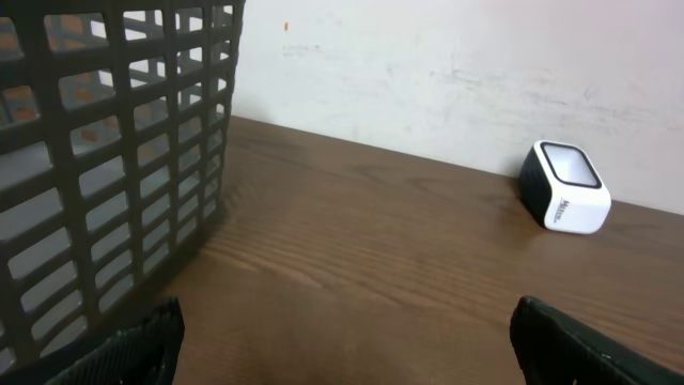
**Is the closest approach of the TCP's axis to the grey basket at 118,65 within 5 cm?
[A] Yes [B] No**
B

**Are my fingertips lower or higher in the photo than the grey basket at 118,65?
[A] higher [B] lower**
B

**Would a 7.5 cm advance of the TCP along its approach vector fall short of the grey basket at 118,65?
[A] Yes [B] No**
A

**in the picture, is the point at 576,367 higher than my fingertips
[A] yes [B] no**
B

